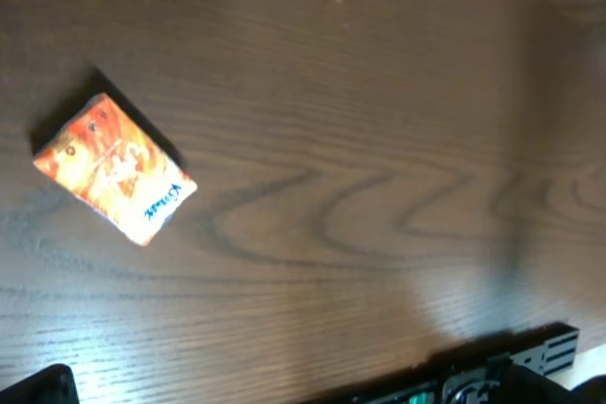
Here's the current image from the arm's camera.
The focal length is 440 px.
- Along whichever side is longest, how long is the orange box in mm?
= 73
- Could you estimate how far the orange box is from the camera in mm?
= 233
- Is the breadth of the orange box smaller than 62 millimetres? (yes/no)
= yes
